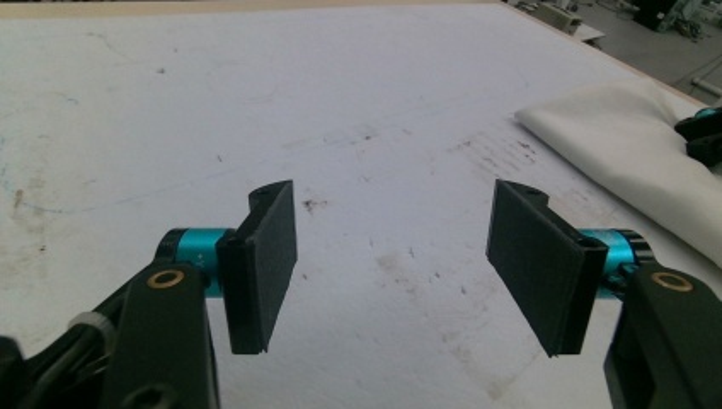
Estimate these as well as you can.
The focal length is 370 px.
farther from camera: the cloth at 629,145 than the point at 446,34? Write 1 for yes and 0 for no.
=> 0
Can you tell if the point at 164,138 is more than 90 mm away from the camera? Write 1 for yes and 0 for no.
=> 1
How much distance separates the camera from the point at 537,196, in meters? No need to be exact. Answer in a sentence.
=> Seen from the camera, the point at 537,196 lies at a depth of 0.10 m.
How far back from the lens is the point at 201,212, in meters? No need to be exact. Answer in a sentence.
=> Looking through the camera, the point at 201,212 is about 0.18 m away.
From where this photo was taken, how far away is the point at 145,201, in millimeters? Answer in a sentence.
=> The camera is separated from the point at 145,201 by 176 mm.
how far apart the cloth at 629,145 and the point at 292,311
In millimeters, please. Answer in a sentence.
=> Taking depth into account, the cloth at 629,145 and the point at 292,311 are 291 mm apart.
